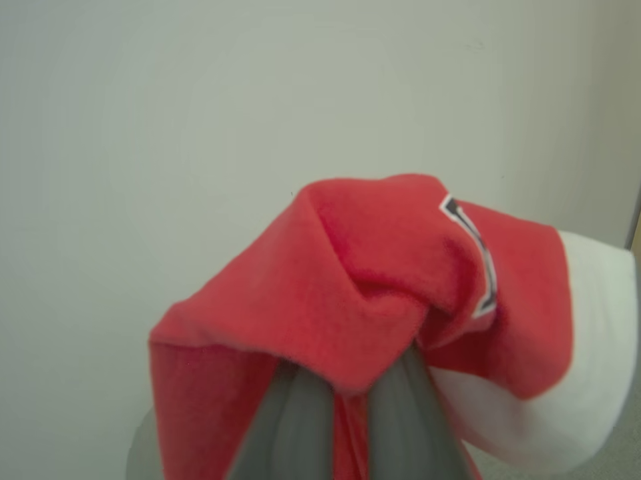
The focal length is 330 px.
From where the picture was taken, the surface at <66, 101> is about 35.8 cm away.
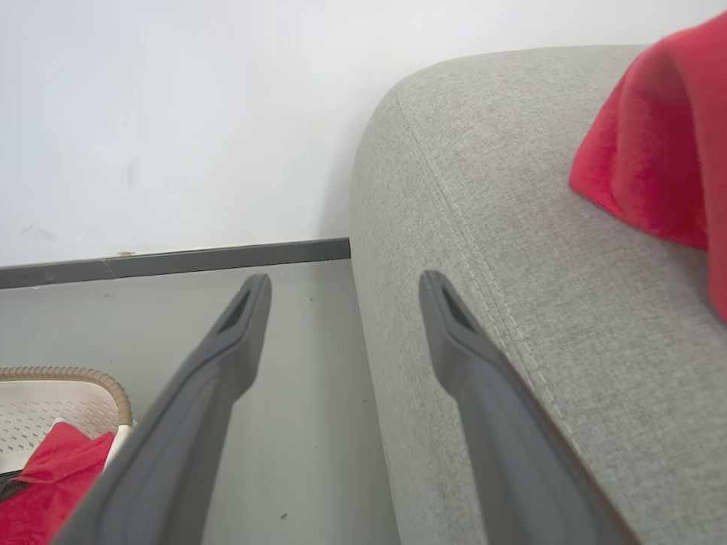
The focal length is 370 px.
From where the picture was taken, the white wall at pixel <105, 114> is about 37.5 cm away.
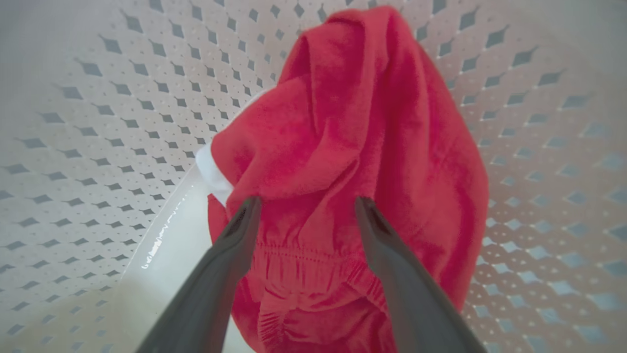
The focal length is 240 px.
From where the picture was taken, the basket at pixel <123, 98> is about 11.1 cm away.
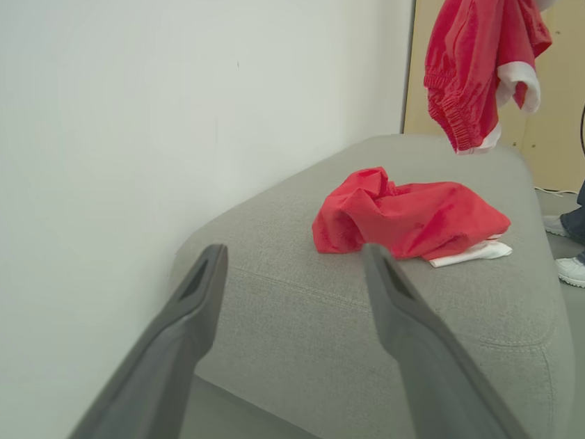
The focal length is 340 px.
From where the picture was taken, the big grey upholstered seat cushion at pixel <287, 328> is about 40.5 cm away.
